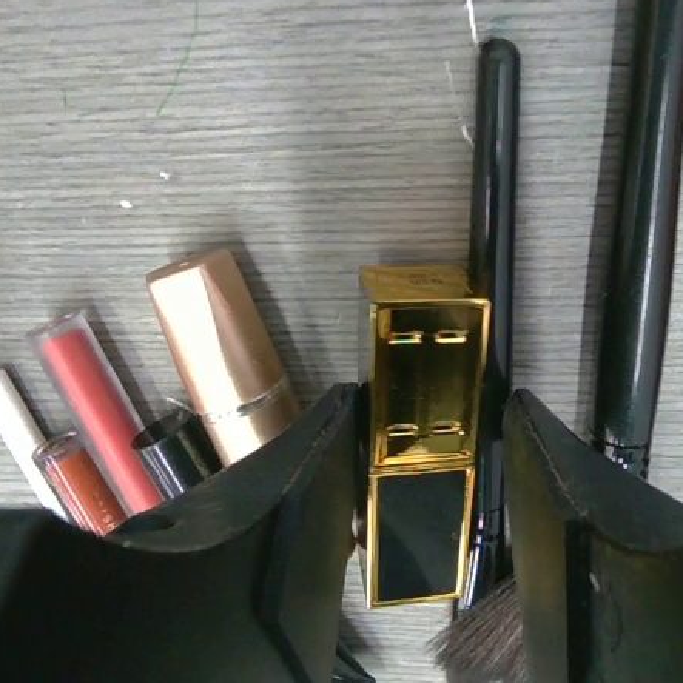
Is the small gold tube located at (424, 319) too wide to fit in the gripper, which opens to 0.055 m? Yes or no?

no

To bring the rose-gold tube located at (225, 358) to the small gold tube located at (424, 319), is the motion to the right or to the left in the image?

right

